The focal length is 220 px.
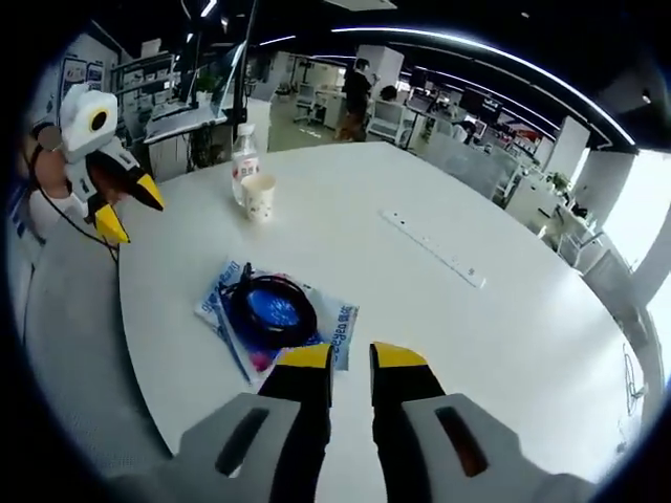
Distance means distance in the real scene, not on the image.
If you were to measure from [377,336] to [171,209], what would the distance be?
51.1cm

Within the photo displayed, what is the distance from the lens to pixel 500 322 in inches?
13.47

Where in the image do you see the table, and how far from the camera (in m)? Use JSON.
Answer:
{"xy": [432, 246], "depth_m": 0.475}

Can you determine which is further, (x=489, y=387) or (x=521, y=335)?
(x=521, y=335)

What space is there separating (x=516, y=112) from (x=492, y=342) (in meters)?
6.07

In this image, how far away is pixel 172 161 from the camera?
1222 millimetres

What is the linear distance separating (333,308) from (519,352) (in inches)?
14.48

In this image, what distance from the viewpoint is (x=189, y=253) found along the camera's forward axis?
12.62 inches

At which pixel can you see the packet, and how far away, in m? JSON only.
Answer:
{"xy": [275, 314], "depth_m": 0.263}

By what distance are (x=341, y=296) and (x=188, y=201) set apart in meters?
0.42

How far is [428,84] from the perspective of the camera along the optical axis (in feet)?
8.79

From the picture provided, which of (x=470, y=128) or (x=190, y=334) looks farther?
(x=470, y=128)

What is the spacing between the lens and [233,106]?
601mm

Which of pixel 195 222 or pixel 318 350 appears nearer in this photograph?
pixel 318 350

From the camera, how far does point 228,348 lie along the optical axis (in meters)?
0.23

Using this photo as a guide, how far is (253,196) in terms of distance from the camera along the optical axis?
1.218 feet

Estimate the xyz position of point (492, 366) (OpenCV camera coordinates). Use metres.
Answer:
(0.241, 0.203, 0.268)

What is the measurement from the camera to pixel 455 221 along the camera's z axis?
59.5cm

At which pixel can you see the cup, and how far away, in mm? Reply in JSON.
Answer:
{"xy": [257, 196], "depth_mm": 371}

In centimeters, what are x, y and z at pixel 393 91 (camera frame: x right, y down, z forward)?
(61.2, -202.3, 237.6)
